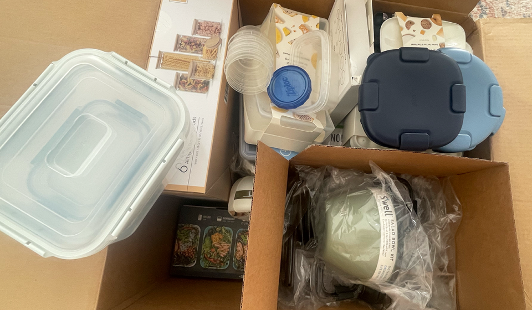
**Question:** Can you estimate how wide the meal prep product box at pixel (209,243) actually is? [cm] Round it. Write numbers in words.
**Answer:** eighteen centimetres

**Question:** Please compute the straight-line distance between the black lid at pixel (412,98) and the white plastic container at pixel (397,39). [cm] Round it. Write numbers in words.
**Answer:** sixteen centimetres

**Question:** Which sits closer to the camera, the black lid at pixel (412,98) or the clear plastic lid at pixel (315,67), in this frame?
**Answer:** the black lid

